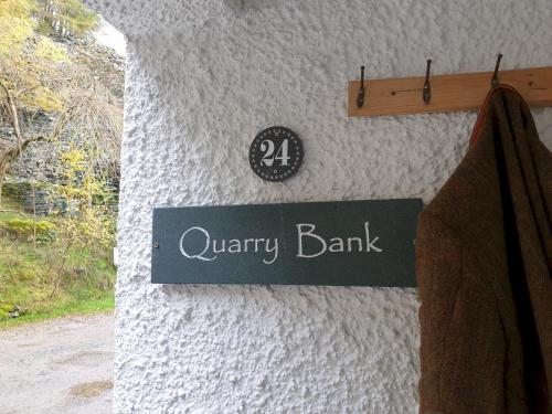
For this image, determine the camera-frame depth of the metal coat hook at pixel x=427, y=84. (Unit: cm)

The depth is 95 cm.

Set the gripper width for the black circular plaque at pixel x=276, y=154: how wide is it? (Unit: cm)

I'd estimate 10 cm.

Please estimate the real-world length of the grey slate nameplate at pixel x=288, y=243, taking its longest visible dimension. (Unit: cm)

Estimated 48 cm.

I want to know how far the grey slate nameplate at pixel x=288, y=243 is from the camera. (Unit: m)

Looks like 0.98 m.

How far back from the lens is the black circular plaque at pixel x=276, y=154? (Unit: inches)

I'd say 40 in.

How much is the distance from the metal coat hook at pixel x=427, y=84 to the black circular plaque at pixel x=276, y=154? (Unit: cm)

30 cm or so.

